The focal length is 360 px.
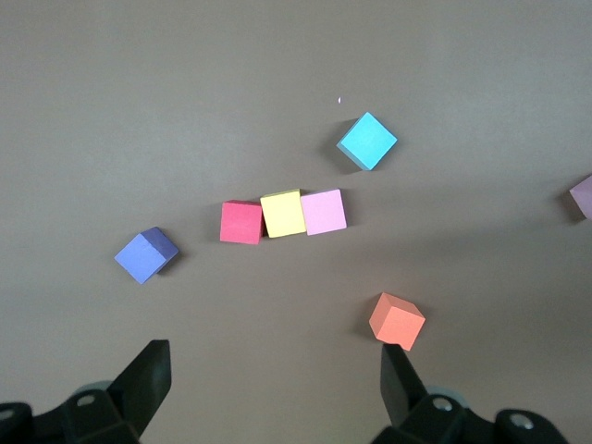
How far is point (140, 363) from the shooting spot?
0.417 ft

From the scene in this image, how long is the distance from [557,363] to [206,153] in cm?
72.0

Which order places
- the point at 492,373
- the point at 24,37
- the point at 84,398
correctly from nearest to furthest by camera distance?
the point at 84,398, the point at 24,37, the point at 492,373

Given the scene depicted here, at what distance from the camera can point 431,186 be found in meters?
0.596

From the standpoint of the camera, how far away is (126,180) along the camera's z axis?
0.594 metres

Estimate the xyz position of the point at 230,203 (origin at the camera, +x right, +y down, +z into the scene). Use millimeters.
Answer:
(-105, -35, 552)

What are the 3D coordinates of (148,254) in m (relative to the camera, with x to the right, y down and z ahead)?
(-0.233, 0.045, 0.554)

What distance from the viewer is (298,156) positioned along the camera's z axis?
1.933 ft

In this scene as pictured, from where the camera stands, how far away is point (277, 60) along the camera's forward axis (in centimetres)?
56.6

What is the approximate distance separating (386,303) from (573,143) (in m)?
0.406

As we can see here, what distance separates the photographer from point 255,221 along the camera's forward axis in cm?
54.5

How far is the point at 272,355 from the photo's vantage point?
0.640 meters

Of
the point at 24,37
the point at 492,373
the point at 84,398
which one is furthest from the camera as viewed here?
the point at 492,373

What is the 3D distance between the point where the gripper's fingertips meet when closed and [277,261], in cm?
45.2

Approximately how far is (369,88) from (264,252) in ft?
1.046

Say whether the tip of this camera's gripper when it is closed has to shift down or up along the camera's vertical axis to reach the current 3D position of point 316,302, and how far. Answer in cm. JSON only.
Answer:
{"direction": "down", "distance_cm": 7.2}

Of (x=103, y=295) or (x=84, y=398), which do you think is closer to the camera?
(x=84, y=398)

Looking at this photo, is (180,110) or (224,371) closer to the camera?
(180,110)

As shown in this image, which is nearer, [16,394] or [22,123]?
[22,123]

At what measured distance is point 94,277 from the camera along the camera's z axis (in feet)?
2.031

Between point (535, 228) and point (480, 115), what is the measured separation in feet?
0.704

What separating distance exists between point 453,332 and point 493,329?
71mm

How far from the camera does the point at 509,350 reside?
63.8 cm

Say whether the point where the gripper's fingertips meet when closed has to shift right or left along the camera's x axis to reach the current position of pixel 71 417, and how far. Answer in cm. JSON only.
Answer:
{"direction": "left", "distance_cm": 5.2}

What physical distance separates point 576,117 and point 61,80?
32.90 inches

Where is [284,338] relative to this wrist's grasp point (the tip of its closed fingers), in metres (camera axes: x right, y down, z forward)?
(-0.015, 0.137, 0.471)

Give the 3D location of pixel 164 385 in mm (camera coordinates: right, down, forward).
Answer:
(-55, 65, 145)
